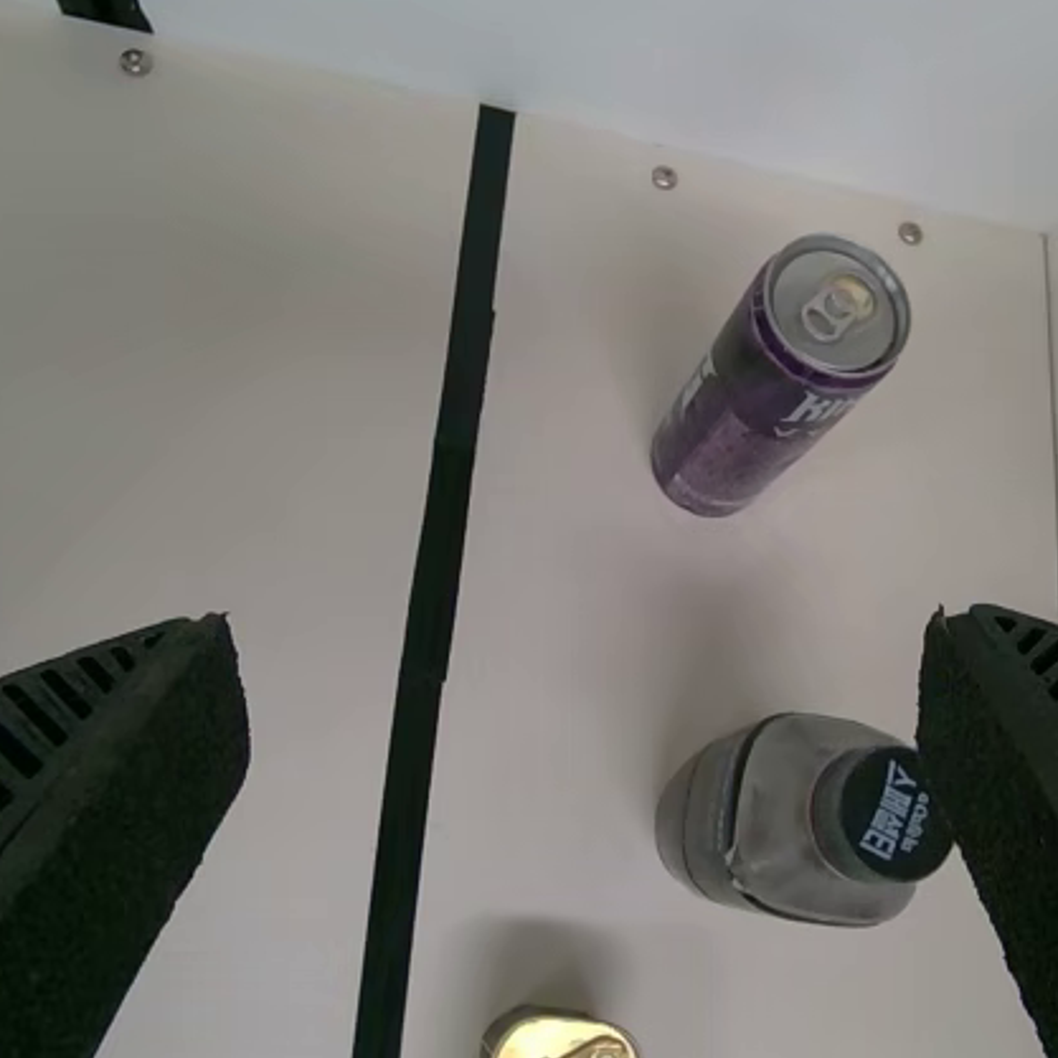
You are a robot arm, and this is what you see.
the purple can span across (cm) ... 5.3
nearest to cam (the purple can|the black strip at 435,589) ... purple can
